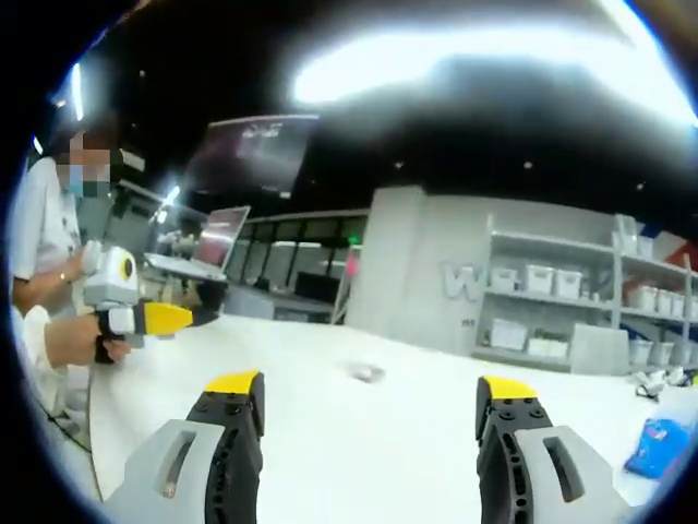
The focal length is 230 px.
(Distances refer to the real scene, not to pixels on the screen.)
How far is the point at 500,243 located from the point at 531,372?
70.55 inches

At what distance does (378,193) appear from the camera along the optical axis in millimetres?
3424

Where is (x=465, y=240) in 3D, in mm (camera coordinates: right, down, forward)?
(1313, -419, 2841)

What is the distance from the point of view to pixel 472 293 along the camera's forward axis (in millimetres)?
2648

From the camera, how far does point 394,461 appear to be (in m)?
0.20

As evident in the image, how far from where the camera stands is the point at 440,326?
1404 millimetres

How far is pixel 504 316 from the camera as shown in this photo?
2334mm

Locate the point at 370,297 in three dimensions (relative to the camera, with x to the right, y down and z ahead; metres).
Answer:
(0.066, 0.333, 3.088)

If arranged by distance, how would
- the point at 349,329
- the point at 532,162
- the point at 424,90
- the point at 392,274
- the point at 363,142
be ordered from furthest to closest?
the point at 392,274 > the point at 363,142 > the point at 532,162 > the point at 424,90 > the point at 349,329

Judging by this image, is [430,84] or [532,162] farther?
[532,162]

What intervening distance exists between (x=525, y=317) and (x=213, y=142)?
122.41 inches

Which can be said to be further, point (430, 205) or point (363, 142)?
point (430, 205)

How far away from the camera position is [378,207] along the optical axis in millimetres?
3360

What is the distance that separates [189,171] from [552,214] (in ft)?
11.77

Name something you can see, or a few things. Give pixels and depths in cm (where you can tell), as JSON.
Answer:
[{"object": "blue packet", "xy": [657, 445]}, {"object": "white table", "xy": [359, 436], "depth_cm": 24.6}]

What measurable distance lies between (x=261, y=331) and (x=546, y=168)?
2.93 meters

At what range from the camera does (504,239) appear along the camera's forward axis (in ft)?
6.71

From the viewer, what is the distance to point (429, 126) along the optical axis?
1954mm
